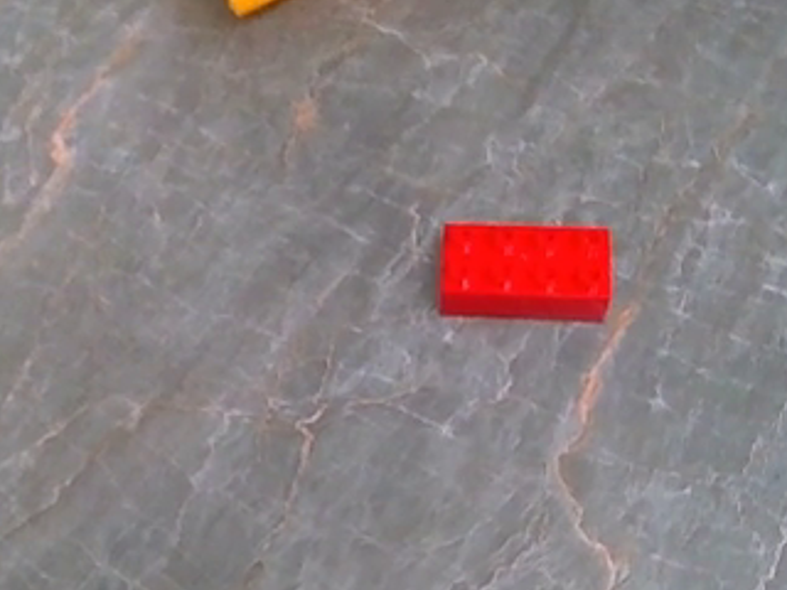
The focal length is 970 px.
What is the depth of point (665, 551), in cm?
33.5
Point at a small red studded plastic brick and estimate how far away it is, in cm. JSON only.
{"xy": [502, 271], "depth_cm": 36.6}
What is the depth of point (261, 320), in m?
0.39
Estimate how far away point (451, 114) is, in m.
0.43
